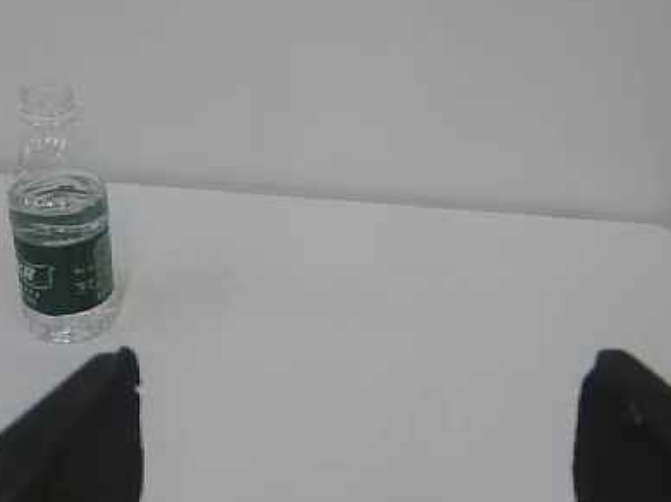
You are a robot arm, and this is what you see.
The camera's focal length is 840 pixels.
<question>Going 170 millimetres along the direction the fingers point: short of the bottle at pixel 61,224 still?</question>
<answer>yep</answer>
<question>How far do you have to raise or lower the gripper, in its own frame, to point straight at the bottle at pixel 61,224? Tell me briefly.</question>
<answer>Shift 155 millimetres down.</answer>
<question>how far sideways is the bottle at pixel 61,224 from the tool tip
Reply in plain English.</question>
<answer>Roughly 175 millimetres to the left for the bottle at pixel 61,224.</answer>
